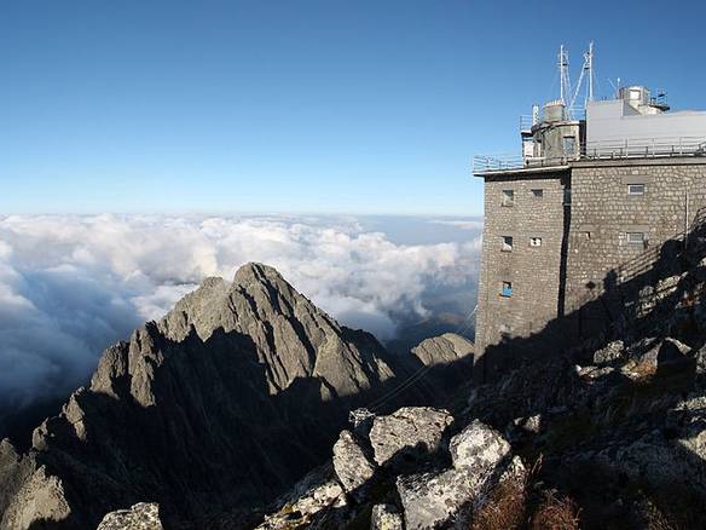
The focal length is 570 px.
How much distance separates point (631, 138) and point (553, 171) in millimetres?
5470

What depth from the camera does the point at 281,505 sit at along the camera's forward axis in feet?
71.5

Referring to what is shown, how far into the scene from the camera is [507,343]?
44285 mm

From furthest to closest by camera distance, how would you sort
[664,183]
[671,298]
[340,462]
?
1. [664,183]
2. [671,298]
3. [340,462]

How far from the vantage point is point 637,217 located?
120 ft

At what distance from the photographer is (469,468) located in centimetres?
1330

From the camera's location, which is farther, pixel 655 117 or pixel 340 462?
pixel 655 117

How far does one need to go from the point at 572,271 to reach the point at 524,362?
7.86 meters

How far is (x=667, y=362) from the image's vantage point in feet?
60.4

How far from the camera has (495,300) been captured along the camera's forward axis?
4470 centimetres

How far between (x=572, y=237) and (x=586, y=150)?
257 inches

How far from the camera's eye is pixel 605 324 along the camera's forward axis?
1504 inches

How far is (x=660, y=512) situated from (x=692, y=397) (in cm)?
357

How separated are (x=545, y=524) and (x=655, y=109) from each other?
43.8 meters

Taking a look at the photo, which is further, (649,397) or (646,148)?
(646,148)

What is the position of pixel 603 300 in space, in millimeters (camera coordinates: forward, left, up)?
(38199, -16983, -2416)

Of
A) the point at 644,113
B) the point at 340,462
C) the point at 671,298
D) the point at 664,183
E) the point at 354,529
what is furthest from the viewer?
the point at 644,113

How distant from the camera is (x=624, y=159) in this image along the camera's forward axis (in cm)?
3701

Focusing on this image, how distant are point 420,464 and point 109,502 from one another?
242ft

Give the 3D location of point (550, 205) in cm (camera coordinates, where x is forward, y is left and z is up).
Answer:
(4159, -1457, 440)

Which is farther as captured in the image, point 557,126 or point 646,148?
point 557,126

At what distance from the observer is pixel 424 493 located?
12.9 m

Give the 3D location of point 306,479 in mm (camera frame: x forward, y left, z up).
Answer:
(25509, 2082, -9668)
